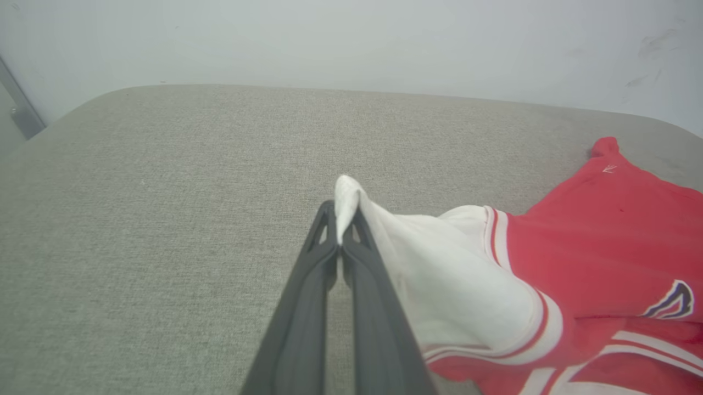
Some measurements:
> Tell me the distance between point (319, 96) and point (448, 89). Measure in inches. Roughly is fine.
roughly 14in
> Tell me the distance between point (116, 58) and point (588, 117). Measure in inches. Roughly is fine.
roughly 36in
> Tell me the distance between point (373, 149) and point (455, 48). Measure in inches. Roughly is fine.
roughly 16in
